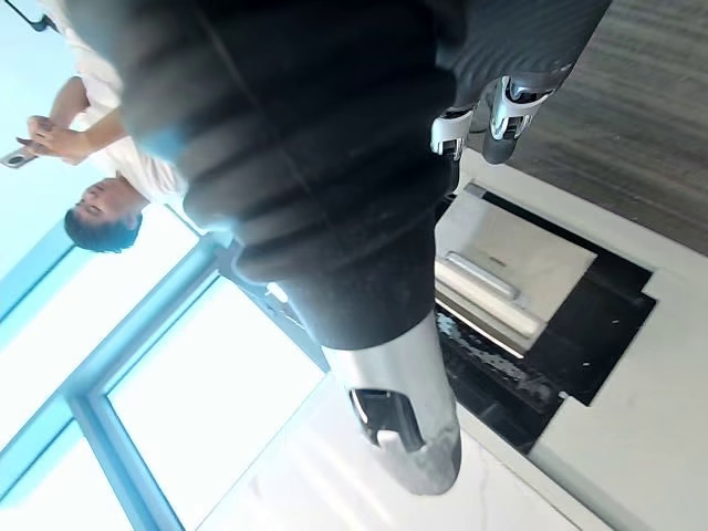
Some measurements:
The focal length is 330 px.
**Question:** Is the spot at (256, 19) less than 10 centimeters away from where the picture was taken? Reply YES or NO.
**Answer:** YES

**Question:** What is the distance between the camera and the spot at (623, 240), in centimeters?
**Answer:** 95.1

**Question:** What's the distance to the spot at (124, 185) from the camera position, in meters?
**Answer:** 1.219

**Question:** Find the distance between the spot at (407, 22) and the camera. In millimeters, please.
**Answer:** 78

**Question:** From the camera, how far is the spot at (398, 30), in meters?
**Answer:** 0.080

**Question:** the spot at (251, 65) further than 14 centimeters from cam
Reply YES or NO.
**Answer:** NO

